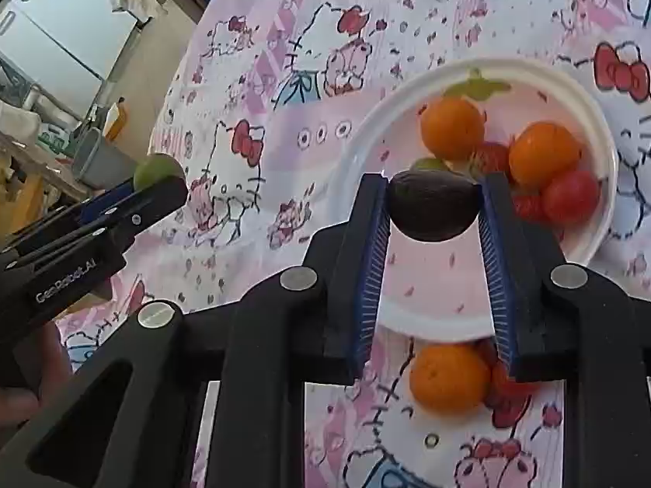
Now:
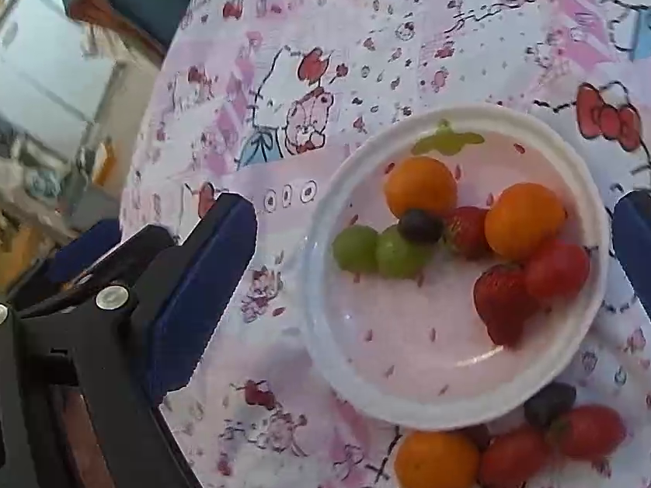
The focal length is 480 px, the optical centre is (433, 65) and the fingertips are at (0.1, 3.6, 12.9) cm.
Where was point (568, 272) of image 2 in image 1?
[581, 199]
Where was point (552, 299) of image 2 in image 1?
[566, 222]
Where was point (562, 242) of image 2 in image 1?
[576, 173]
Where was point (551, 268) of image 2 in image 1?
[566, 194]
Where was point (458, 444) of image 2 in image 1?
[471, 356]
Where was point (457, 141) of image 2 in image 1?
[486, 88]
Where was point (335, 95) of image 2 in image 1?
[374, 45]
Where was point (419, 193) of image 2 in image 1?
[452, 128]
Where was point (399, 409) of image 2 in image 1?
[418, 324]
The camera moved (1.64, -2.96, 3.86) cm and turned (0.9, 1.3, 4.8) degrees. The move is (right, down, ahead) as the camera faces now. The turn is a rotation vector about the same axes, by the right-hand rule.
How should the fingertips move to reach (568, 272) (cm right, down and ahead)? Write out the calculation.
In image 1: (581, 199)
Lens distortion: too large to triangulate
Estimated depth: about 20.3 cm
Right of the camera: about 6.3 cm
Down from the camera: about 9.6 cm
From the fingertips = (right, down, depth) - fingertips = (6.3, 9.6, 20.3) - (0.1, 3.6, 12.9) = (6.2, 6.0, 7.4) cm
Would closing now pinch that exact spot? no
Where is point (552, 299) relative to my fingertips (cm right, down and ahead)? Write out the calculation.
In image 1: (566, 222)
Lens distortion: too large to triangulate
Estimated depth: about 20.4 cm
Right of the camera: about 5.7 cm
Down from the camera: about 11.1 cm
From the fingertips = (right, down, depth) - fingertips = (5.7, 11.1, 20.4) - (0.1, 3.6, 12.9) = (5.6, 7.5, 7.5) cm
Would closing now pinch that exact spot? no
